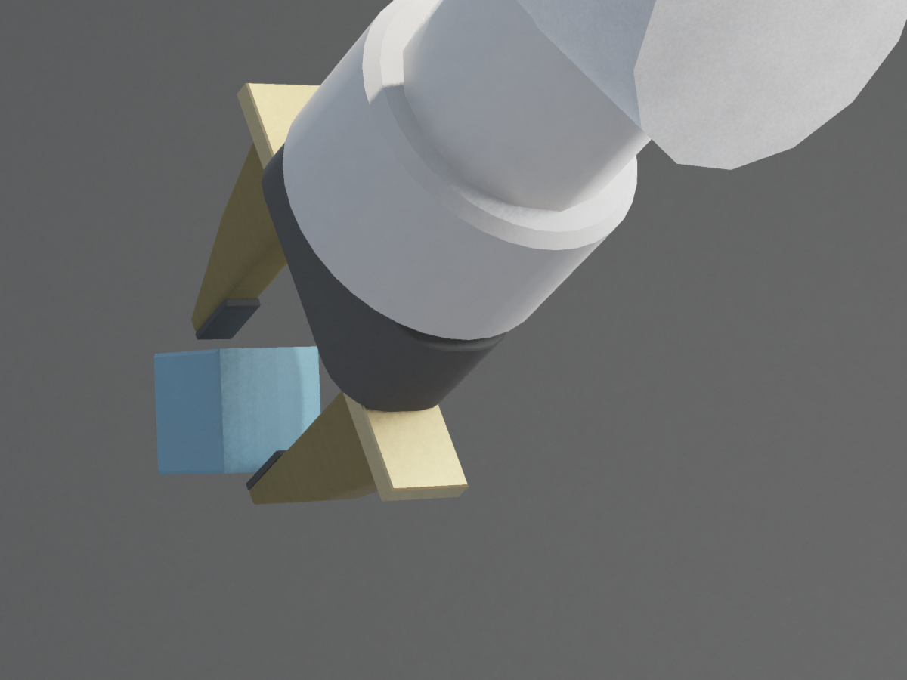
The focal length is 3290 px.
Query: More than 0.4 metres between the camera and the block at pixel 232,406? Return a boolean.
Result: true
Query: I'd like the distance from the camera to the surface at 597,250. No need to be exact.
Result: 1.23 metres
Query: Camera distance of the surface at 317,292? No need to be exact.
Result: 0.80 metres
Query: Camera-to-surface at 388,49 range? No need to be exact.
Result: 0.75 metres
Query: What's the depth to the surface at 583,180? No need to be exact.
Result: 0.74 metres
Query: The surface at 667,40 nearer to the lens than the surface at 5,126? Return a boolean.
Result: true
